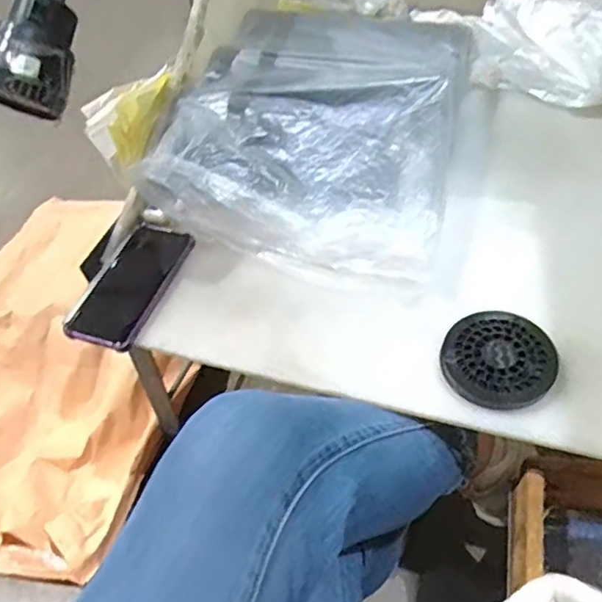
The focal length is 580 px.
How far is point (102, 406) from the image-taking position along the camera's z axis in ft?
2.982

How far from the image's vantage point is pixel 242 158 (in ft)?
2.027

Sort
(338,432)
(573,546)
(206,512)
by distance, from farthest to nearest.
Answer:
(573,546)
(338,432)
(206,512)

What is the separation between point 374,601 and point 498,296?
1.521 feet

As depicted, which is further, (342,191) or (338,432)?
(342,191)

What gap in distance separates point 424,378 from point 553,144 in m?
0.385

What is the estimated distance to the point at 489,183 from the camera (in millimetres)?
666

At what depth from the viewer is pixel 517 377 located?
0.500 metres

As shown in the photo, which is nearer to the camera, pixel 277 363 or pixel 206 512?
pixel 206 512

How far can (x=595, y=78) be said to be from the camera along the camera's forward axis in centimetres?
71.9

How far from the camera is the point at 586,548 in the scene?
559 millimetres

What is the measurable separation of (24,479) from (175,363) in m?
0.280

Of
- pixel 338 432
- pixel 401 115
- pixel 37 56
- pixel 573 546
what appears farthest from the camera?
pixel 401 115

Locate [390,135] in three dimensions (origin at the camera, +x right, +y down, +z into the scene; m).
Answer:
(0.098, -0.181, 0.635)

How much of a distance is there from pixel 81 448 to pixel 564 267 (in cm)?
73.3

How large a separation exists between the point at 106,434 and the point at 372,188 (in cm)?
56.2

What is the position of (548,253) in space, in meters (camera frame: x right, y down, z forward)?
(0.257, -0.049, 0.600)

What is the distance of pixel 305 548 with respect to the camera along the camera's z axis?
1.212 feet

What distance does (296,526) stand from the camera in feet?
1.199

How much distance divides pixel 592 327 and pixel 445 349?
0.471 feet

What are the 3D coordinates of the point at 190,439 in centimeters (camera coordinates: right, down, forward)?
(-7.0, 8.8, 37.1)

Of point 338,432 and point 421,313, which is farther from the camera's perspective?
point 421,313

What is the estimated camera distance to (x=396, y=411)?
20.24 inches
